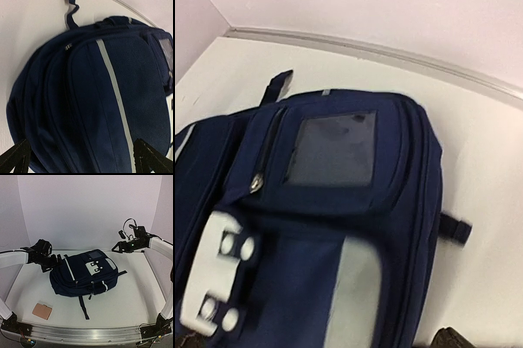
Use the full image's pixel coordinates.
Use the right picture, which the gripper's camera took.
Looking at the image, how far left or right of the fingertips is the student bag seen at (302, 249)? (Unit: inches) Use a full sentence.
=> With respect to the gripper tips, the lateral displacement of the student bag seen at (302, 249) is 0.6 in left.
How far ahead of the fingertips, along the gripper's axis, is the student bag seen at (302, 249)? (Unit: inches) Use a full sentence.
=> The approach-axis offset between the TCP and the student bag seen at (302, 249) is 4.9 in.
